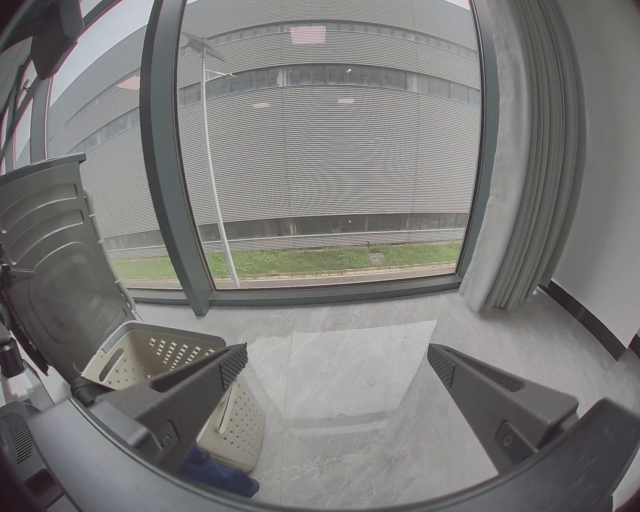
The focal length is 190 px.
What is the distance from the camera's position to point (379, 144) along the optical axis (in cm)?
71.6

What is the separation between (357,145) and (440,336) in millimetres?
880

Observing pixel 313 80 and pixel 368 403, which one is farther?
pixel 313 80

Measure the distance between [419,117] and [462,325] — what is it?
956mm

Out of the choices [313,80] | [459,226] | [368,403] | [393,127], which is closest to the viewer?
[368,403]

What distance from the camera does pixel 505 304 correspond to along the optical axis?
0.73m

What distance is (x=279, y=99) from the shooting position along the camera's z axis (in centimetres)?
62.5

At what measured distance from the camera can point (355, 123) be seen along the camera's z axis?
676 millimetres

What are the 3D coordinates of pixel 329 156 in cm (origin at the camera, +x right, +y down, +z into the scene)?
(3.6, -40.9, 73.9)

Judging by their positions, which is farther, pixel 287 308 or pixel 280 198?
pixel 287 308

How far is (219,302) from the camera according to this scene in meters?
0.96

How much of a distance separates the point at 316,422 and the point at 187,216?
95.7 cm

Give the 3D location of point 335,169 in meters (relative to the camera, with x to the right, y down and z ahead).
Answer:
(0.063, -0.358, 0.765)

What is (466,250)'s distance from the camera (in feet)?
3.04

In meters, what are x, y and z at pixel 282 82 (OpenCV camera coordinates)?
(-0.157, -0.673, 0.592)

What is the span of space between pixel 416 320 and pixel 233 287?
37.19 inches

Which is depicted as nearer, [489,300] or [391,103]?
[391,103]

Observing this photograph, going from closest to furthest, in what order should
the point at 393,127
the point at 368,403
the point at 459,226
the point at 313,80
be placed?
1. the point at 368,403
2. the point at 313,80
3. the point at 393,127
4. the point at 459,226

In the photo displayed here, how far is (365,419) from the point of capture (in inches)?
18.59

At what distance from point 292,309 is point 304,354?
0.908 feet

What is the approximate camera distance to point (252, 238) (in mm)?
892

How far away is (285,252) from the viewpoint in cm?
93.4

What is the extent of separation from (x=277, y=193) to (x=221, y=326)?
66.8 cm
